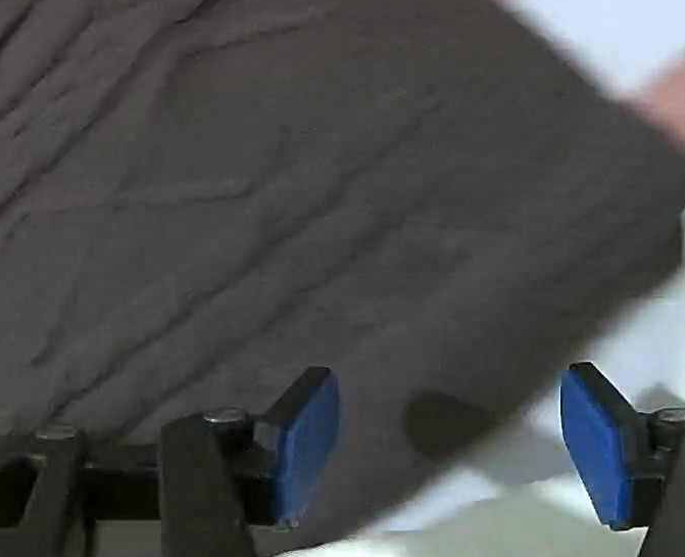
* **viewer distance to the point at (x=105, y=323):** 26.5cm.
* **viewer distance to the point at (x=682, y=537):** 6.7cm.
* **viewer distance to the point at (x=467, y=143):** 21.9cm.
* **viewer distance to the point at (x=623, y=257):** 18.2cm.
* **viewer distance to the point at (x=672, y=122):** 18.9cm.
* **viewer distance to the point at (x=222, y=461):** 9.0cm.
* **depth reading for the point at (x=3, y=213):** 33.5cm.
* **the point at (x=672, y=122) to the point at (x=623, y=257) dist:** 4.1cm.
